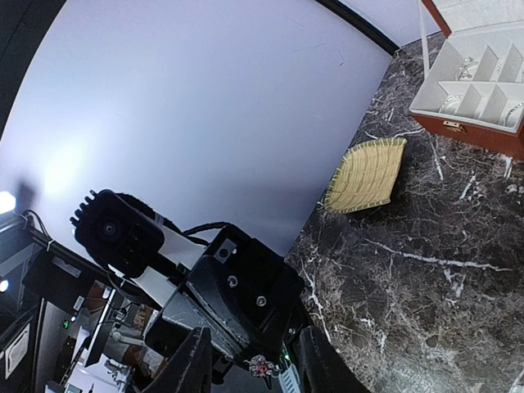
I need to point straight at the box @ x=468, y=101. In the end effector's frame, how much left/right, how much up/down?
31.8 cm to the right / 7.9 cm up
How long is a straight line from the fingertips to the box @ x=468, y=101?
Approx. 43.5 cm
